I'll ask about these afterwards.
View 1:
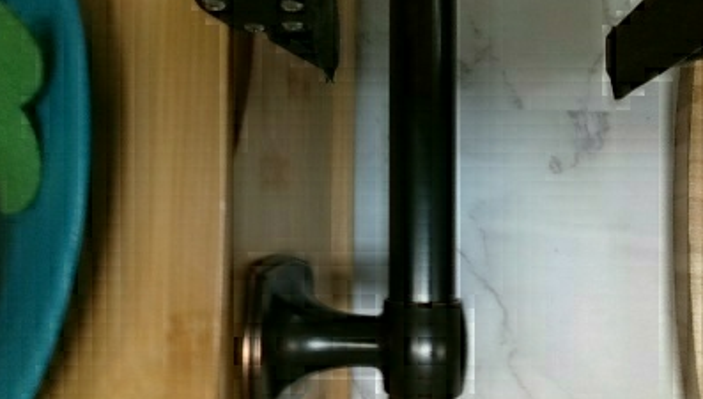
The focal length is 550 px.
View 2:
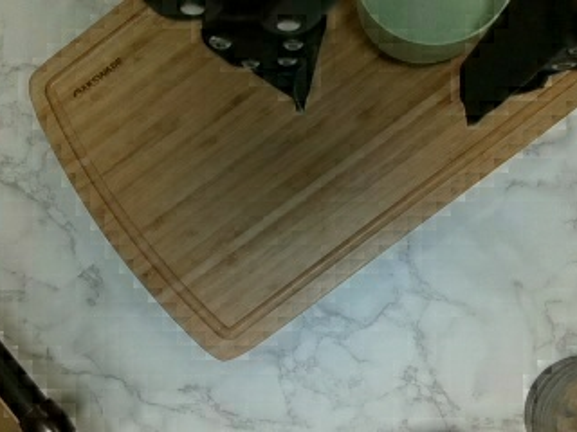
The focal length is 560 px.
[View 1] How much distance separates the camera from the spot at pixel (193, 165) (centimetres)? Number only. 14.0
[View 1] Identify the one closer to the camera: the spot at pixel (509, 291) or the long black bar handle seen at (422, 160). long black bar handle seen at (422, 160)
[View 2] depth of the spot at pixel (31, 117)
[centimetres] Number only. 47.9
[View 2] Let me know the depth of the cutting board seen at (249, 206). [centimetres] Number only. 44.9
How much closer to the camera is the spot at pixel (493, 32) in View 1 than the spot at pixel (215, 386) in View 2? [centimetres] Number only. 20.0
